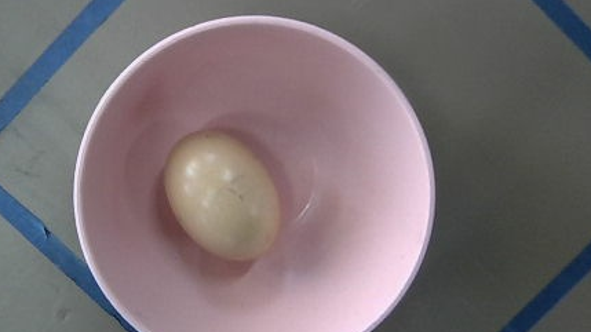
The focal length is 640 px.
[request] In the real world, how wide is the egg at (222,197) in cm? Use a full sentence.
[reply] The egg at (222,197) measures 5.8 centimetres across.
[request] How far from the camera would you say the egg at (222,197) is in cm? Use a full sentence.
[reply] In this image, the depth of the egg at (222,197) is roughly 26.4 centimetres.
